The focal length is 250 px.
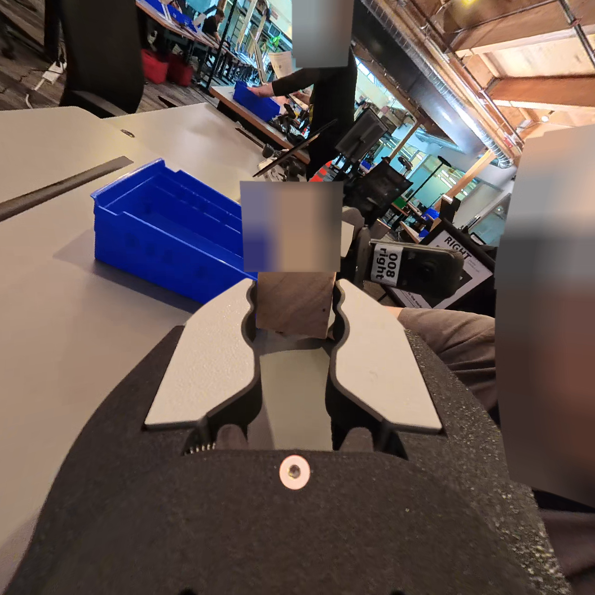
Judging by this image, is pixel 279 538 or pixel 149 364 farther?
pixel 149 364

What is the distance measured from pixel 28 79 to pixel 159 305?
2.799 metres

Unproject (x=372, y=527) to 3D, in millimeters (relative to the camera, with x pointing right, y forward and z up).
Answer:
(13, 43, -39)

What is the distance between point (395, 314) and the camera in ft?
1.540

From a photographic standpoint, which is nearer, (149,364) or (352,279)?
(149,364)

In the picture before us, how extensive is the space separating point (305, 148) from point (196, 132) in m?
1.157

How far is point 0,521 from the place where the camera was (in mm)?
174

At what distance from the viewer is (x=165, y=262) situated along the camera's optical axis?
0.354 m

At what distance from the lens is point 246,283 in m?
0.119

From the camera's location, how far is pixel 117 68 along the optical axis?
106.2 cm

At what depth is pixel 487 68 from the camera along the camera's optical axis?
450.1 cm

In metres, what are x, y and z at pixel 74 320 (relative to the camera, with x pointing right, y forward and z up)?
(-0.256, 0.287, -0.026)

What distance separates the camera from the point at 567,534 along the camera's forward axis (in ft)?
0.831

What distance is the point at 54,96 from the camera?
6.108ft

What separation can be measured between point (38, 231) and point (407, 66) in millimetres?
6534

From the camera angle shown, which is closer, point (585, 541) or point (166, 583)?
point (166, 583)

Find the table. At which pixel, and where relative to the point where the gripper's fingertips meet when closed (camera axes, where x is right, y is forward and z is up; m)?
(64, 322), offset (-0.260, 0.135, -0.036)

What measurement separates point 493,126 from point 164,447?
7058mm
